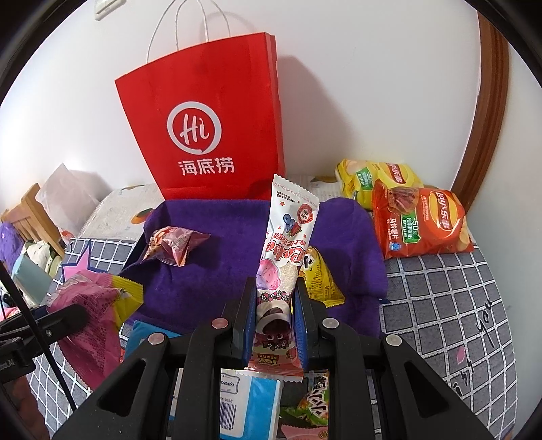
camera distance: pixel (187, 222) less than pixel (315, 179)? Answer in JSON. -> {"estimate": true}
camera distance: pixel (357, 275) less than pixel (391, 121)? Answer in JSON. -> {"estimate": true}
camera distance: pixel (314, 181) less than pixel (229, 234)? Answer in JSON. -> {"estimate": false}
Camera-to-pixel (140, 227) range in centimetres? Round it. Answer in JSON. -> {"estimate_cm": 34}
